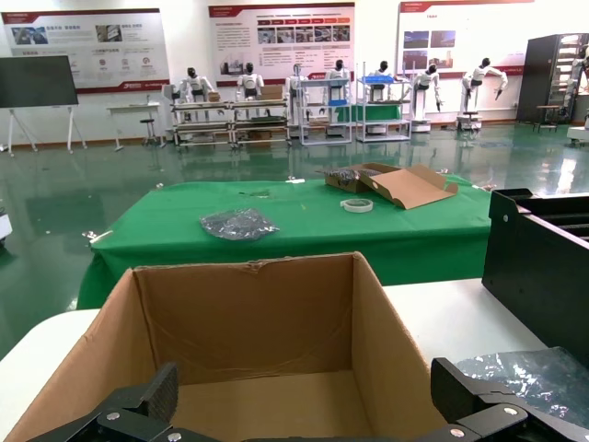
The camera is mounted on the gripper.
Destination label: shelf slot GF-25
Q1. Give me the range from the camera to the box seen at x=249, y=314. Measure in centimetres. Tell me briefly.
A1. Around 40cm.

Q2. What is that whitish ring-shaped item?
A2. A roll of tape

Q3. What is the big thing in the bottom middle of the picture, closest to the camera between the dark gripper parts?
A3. An open cardboard box

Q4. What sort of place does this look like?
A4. A robotics lab or showroom

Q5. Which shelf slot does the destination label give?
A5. The label gives shelf slot GF-25.

